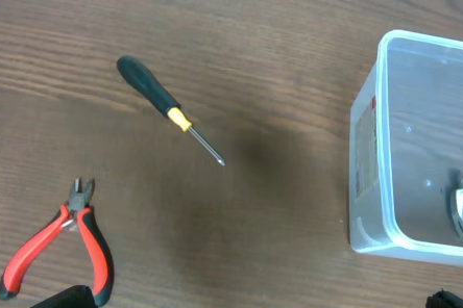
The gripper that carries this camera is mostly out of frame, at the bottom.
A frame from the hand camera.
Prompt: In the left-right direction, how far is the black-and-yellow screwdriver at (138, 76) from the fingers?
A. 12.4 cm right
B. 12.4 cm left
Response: B

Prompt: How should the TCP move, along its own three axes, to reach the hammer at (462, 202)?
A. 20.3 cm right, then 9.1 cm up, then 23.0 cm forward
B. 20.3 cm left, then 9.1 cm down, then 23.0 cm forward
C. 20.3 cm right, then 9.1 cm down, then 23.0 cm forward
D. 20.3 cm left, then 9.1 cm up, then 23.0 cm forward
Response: C

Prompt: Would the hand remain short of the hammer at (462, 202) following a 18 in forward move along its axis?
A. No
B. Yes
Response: A

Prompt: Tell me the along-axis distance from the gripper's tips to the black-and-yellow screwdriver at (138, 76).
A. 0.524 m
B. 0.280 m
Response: B

